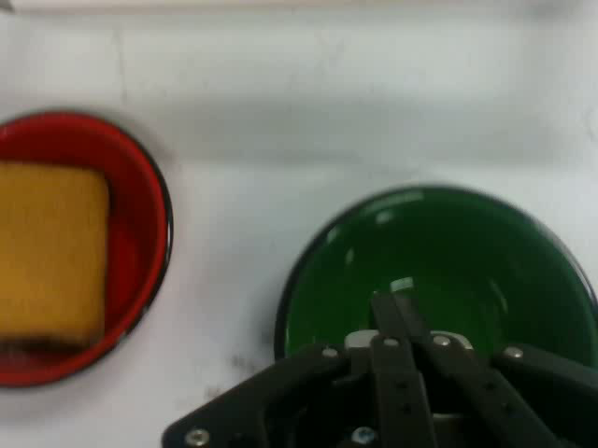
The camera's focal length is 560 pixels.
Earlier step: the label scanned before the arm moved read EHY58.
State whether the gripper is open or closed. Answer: The gripper appears to be closed.
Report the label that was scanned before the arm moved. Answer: The label scanned before the arm moved was EHY58.
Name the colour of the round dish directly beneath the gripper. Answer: Dark green
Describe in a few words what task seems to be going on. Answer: Moving items between dishes
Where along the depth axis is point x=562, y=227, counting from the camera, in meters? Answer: 0.313 m
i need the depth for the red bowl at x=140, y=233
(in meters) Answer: 0.329 m
